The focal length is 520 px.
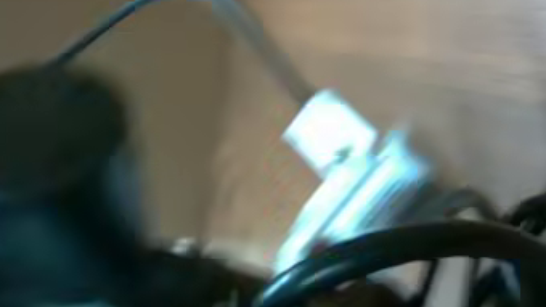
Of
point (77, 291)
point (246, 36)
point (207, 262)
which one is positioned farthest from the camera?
point (246, 36)

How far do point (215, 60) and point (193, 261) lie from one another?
748 millimetres

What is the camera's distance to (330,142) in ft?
0.575

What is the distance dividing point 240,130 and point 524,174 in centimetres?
56.5

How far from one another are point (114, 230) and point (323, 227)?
0.209 ft

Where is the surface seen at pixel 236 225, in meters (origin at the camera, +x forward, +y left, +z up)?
(0.747, 0.052, -0.102)

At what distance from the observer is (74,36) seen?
0.853 metres

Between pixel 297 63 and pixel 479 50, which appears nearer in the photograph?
pixel 479 50

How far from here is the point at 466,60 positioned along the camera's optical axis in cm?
24.7

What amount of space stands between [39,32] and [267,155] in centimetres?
49.2

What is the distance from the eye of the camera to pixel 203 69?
0.910 meters

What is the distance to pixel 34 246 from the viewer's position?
5.59 inches

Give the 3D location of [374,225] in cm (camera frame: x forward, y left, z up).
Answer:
(16.1, -3.1, -2.2)

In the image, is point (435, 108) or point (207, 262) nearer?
point (207, 262)

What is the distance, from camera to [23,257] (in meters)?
0.147

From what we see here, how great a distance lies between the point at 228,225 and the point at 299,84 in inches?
14.46

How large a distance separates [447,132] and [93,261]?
18.1 centimetres

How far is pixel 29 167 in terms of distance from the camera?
5.21 inches

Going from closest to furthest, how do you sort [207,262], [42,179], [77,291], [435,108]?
[42,179], [77,291], [207,262], [435,108]

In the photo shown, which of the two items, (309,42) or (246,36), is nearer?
(309,42)

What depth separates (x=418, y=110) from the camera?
289 mm

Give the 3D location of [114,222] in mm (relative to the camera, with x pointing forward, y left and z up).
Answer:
(151, 46, -20)

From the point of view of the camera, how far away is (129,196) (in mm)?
153
